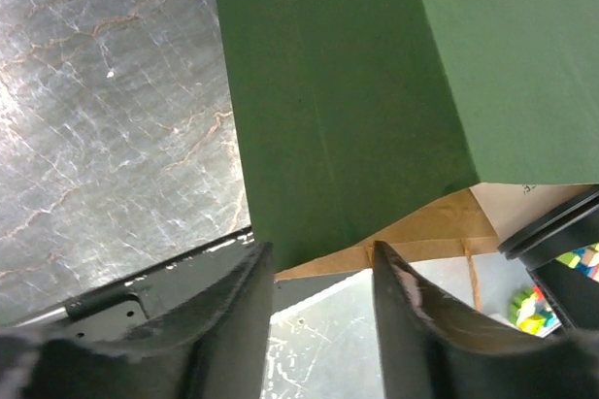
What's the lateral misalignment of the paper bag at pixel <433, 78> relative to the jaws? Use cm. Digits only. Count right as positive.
2.6
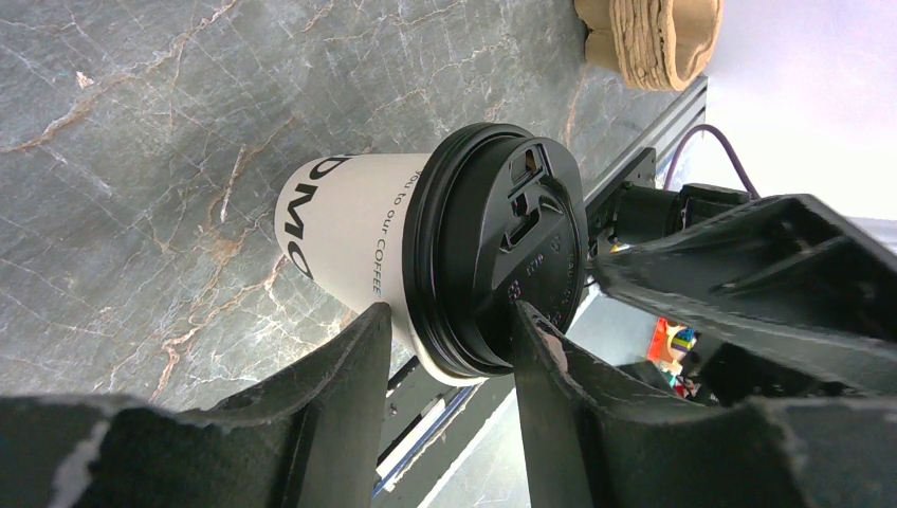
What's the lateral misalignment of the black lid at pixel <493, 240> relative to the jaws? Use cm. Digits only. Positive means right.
1.3
